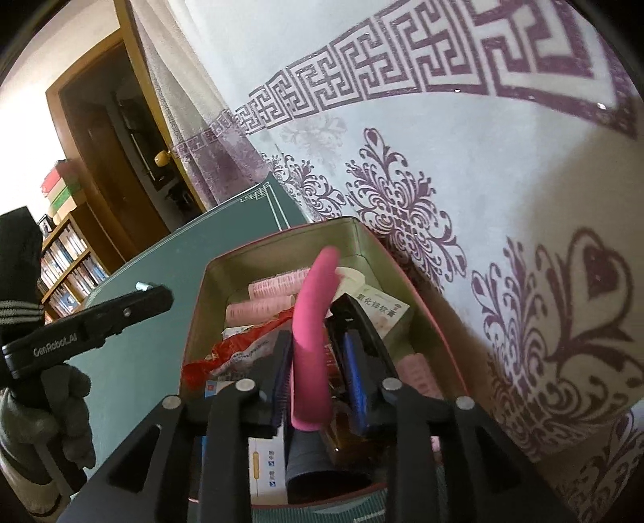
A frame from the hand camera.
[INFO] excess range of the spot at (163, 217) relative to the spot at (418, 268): 220.3 cm
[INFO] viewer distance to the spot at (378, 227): 22.0 cm
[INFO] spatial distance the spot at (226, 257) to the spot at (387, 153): 20.2 cm
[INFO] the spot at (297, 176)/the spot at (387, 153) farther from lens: The spot at (297, 176)
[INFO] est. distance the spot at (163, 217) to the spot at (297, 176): 280.8 cm
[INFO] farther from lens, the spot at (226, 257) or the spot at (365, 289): The spot at (226, 257)
